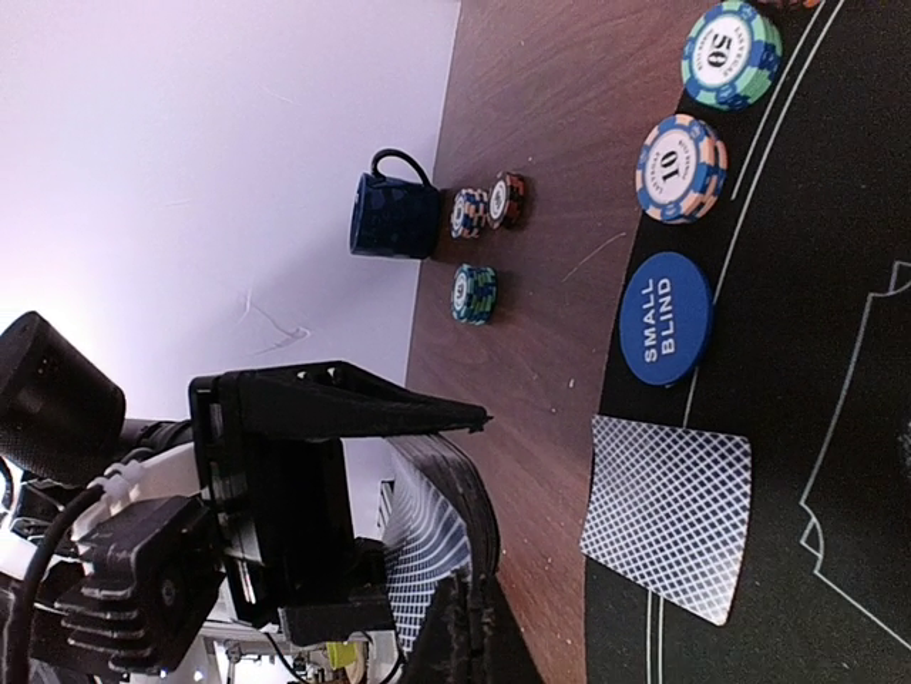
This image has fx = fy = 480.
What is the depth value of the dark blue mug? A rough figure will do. 47 cm
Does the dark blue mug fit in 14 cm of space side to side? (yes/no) Yes
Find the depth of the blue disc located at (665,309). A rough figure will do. 16 cm
